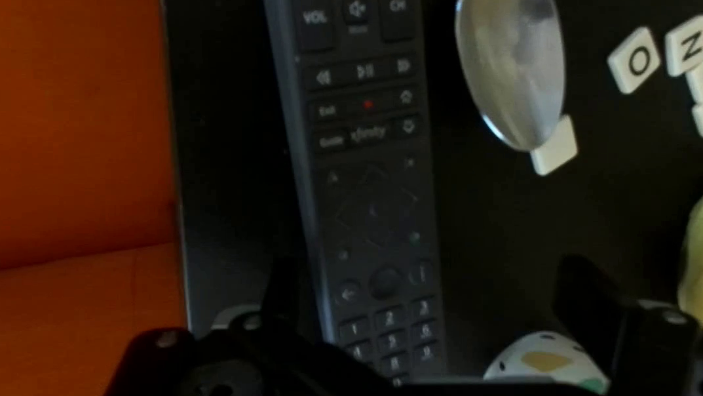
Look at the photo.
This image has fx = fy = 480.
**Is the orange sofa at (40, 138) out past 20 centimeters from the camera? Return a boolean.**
True

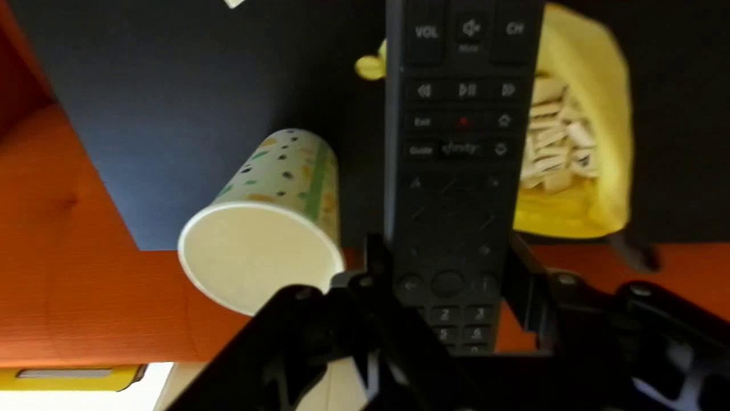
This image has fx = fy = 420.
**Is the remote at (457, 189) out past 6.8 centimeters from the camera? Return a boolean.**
True

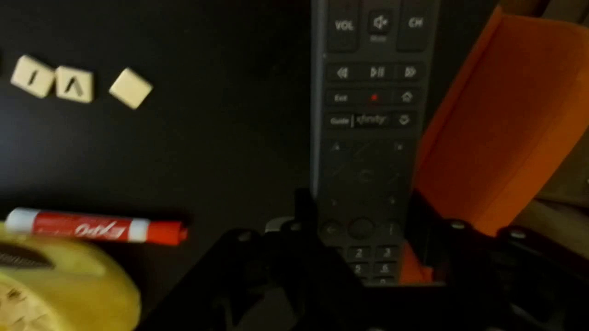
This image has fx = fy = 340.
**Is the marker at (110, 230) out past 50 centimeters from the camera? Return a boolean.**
False

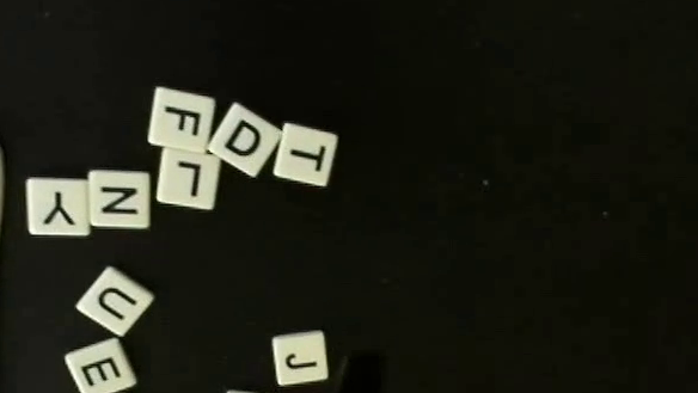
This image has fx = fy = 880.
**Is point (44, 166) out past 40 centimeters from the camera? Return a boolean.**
False

